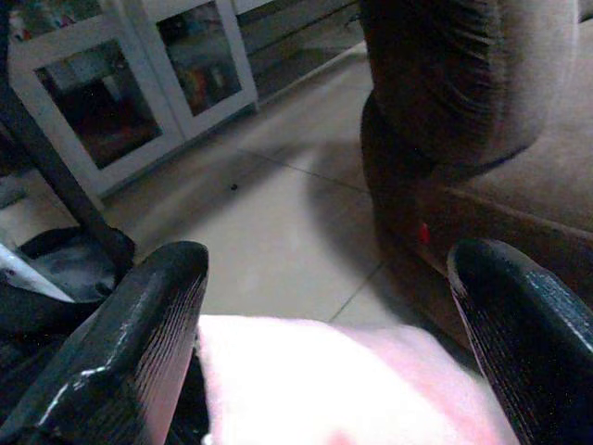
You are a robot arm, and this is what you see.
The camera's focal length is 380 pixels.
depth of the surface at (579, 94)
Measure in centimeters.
approximately 44.0 cm

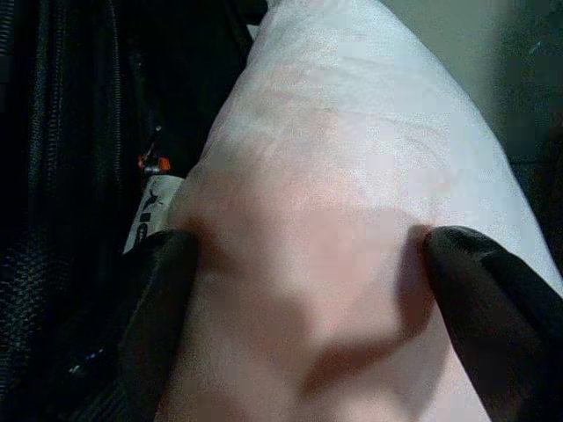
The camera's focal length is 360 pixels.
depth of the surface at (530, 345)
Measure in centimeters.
approximately 6.3 cm

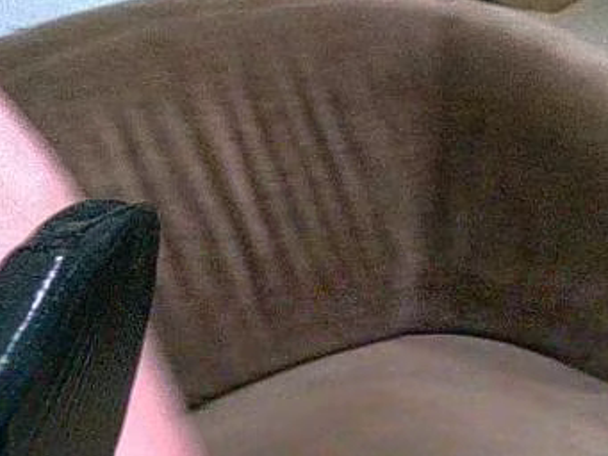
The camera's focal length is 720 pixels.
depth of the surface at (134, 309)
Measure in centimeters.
approximately 9.4 cm

